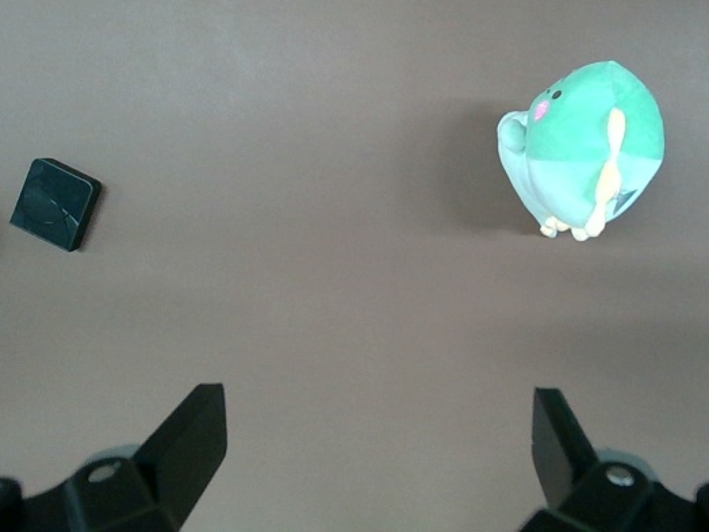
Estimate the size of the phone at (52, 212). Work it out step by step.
Real size ≈ 8.5 cm
Edge pixels: (42, 238), (70, 167)
Apparent size = √((70 - 42)² + (238 - 167)²) = 76 px
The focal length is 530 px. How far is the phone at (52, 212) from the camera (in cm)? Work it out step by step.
Depth = focal length × real size / apparent size = 530 × 8.5 / 76 = 59.3 cm
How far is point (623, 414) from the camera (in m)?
0.582
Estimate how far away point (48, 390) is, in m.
0.607
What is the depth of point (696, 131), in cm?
54.3
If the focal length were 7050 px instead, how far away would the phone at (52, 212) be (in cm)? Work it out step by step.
Depth = focal length × real size / apparent size = 7050 × 8.5 / 76 = 788.5 cm
